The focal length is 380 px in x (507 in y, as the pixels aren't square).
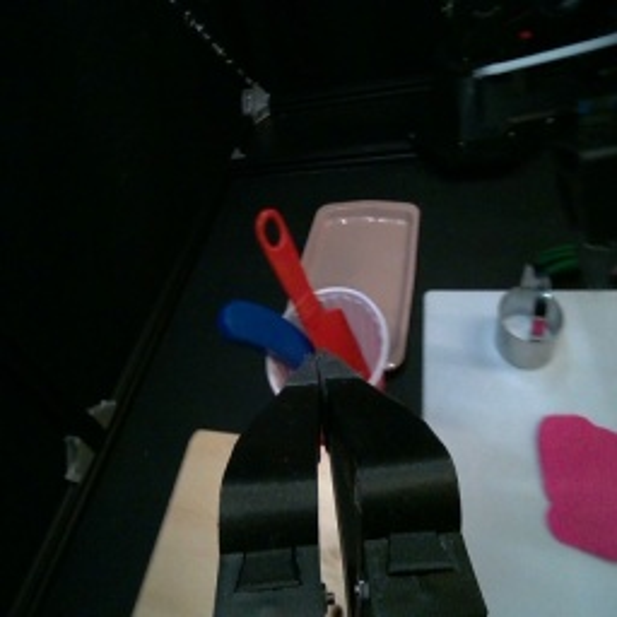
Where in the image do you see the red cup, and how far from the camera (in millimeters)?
(365,321), 327 millimeters

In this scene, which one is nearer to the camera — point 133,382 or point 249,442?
point 249,442

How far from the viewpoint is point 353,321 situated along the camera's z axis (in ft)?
1.117

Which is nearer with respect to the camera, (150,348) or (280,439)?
(280,439)

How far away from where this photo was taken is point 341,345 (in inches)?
13.43

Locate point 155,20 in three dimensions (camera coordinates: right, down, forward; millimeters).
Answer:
(-211, -299, 513)

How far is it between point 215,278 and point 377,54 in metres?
0.440

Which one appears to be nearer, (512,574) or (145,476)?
(512,574)

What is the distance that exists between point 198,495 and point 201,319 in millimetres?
276

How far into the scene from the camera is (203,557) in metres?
0.238

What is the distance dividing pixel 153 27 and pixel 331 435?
55.0cm

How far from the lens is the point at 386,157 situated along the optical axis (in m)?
0.611

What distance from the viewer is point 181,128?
0.573 m

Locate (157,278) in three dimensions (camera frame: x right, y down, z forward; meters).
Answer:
(-0.212, -0.033, 0.530)

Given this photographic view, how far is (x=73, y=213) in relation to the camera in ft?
1.319

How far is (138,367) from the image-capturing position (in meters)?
0.480

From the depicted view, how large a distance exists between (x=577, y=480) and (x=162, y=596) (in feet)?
1.043

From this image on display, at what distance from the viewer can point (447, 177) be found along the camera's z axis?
553 mm
